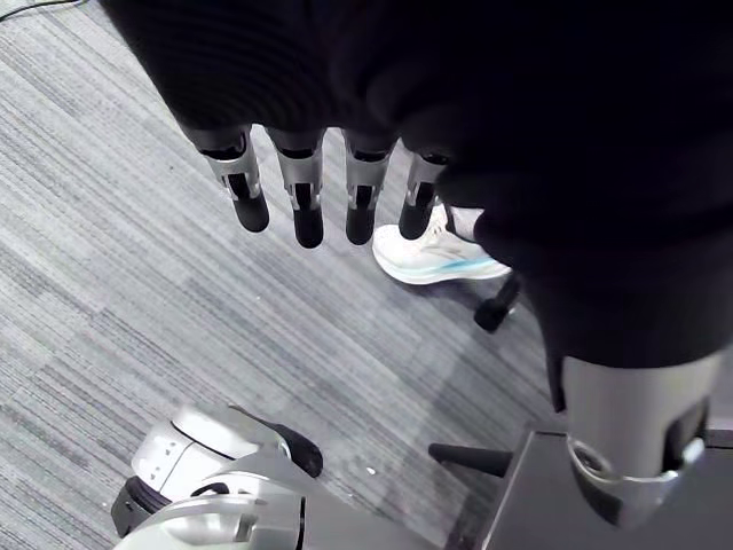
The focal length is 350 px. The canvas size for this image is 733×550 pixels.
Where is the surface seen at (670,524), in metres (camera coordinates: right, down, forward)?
(0.218, 0.175, 0.252)

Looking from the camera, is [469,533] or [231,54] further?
[469,533]

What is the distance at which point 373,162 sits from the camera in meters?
0.129

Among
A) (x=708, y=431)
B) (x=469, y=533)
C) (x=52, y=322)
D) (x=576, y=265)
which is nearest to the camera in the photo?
(x=576, y=265)

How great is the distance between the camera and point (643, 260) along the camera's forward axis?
0.135 feet

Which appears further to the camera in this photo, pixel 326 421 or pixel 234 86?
pixel 326 421

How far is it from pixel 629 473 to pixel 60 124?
2.676ft

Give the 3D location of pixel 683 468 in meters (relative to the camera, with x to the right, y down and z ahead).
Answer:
(0.063, 0.037, 0.071)

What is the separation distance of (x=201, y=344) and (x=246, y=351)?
0.071 m

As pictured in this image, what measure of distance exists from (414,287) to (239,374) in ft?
1.234

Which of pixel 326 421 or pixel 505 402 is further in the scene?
pixel 505 402

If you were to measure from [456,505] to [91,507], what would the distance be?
1.910 feet

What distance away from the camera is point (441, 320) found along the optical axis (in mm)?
742

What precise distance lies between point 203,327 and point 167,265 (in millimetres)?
118

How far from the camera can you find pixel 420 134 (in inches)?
2.26

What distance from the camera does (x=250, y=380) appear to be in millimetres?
574

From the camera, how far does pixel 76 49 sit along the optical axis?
606 millimetres

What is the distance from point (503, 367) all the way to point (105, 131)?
0.887 m

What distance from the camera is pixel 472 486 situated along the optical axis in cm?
67.8

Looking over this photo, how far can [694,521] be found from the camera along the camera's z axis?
0.789 ft

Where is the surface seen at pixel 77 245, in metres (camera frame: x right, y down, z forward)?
(-0.458, -0.062, 0.533)

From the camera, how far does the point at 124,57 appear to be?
2.079ft

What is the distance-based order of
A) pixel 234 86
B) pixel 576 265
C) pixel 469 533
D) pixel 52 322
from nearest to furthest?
pixel 576 265, pixel 234 86, pixel 52 322, pixel 469 533
